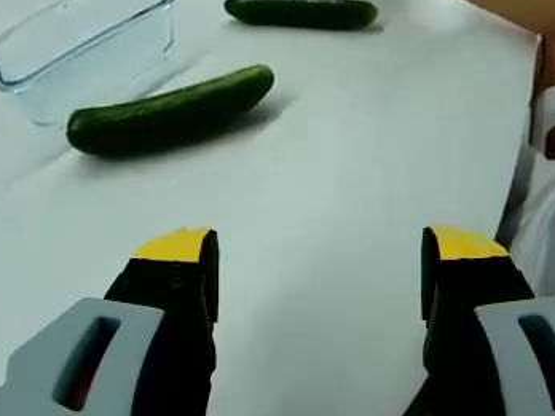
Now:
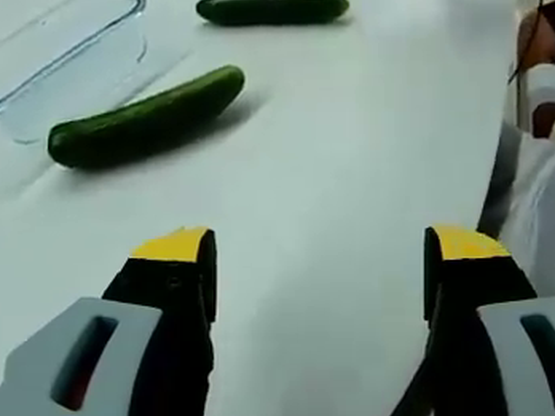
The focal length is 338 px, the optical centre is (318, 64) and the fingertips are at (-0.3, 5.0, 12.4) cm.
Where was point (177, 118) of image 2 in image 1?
[204, 113]
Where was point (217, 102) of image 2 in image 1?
[245, 100]
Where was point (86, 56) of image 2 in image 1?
[111, 43]
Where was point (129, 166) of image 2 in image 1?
[151, 157]
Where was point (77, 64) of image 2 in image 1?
[101, 51]
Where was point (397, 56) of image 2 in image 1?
[423, 67]
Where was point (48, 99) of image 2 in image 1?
[70, 83]
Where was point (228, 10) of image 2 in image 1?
[257, 9]
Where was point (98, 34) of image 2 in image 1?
[125, 22]
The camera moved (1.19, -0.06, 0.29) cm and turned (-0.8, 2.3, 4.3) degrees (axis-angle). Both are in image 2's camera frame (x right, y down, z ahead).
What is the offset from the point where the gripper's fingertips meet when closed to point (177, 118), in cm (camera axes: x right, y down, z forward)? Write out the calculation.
In image 1: (204, 113)
Lens distortion: too large to triangulate
Depth: about 21.2 cm
Right of the camera: about -9.5 cm
Down from the camera: about 3.7 cm
From the fingertips = (right, down, depth) - fingertips = (-9.5, 3.7, 21.2) - (-0.3, 5.0, 12.4) = (-9.2, -1.3, 8.8) cm
Between the fingers? no
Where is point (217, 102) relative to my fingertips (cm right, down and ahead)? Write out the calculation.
In image 1: (245, 100)
Lens distortion: too large to triangulate
Depth: about 22.6 cm
Right of the camera: about -7.0 cm
Down from the camera: about 2.7 cm
From the fingertips = (right, down, depth) - fingertips = (-7.0, 2.7, 22.6) - (-0.3, 5.0, 12.4) = (-6.7, -2.3, 10.2) cm
Between the fingers? no
